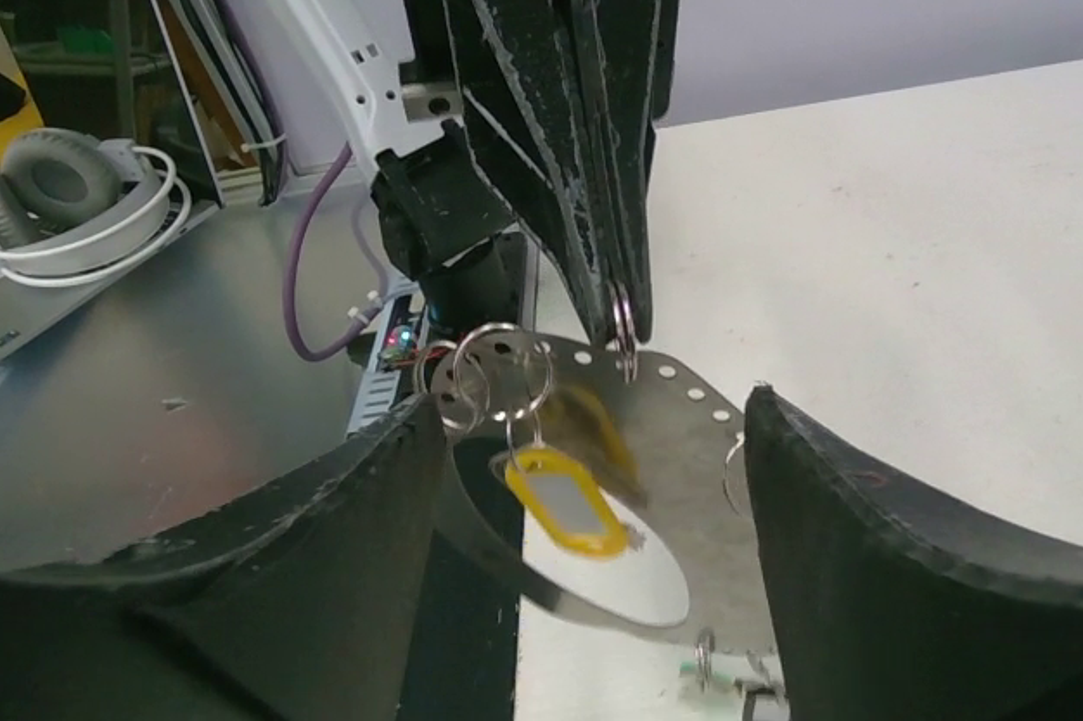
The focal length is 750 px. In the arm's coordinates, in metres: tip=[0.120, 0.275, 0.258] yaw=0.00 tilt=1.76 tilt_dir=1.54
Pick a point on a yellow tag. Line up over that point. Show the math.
Yellow tag: at (545, 474)
Spot straight below the gripper: (614, 486)
Gap right in the image ≈ -0.015 m
Gap up in the image ≈ 0.002 m
Image right, in the arm's axes = (cos(yaw), sin(yaw)) = (cos(0.00), sin(0.00)) = (1.000, 0.000)
Image up, in the arm's axes = (-sin(yaw), cos(yaw)) = (0.000, 1.000)
Move = gap right · image right + gap up · image up = -0.015 · (1.000, 0.000) + 0.002 · (0.000, 1.000) = (-0.015, 0.002) m
Goal = tip + move = (0.120, 0.275) + (-0.015, 0.002) = (0.105, 0.277) m
Distance to move = √((-0.015)² + 0.002²) = 0.015 m
Already lined up (within 0.02 m)? 0.015 < 0.02, so yes
